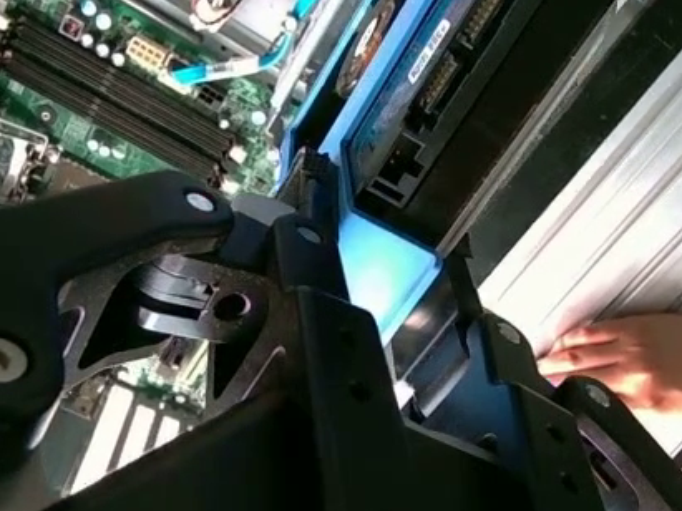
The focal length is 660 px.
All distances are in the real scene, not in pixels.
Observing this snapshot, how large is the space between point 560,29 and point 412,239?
53mm

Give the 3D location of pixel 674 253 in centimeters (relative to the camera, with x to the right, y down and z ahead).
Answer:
(22.9, -0.2, 45.1)

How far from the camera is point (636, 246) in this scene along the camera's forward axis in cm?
44.9

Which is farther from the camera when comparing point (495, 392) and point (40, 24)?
point (40, 24)

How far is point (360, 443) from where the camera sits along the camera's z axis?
0.07 metres

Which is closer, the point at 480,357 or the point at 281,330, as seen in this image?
the point at 281,330

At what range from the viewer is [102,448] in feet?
1.40

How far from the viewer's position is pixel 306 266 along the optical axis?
106 mm

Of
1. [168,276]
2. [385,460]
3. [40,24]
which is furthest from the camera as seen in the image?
[40,24]

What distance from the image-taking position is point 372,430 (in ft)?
0.25

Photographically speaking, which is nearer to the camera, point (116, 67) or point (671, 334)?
point (116, 67)

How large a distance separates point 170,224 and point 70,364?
0.02 m

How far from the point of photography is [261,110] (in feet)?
1.24

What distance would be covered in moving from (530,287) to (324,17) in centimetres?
29.0

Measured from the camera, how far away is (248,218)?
0.12 meters

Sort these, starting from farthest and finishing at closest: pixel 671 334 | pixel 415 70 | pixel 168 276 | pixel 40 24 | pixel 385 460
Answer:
1. pixel 671 334
2. pixel 40 24
3. pixel 415 70
4. pixel 168 276
5. pixel 385 460

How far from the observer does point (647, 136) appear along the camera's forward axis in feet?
1.35

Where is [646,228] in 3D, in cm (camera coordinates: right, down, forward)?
(20.5, -1.8, 44.2)

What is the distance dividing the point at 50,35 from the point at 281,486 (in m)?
0.35

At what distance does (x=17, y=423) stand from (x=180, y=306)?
4.6cm

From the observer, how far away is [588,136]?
229 millimetres

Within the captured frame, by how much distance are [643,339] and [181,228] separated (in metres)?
0.43

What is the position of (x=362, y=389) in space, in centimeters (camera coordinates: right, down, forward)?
(0.3, 1.7, 8.2)
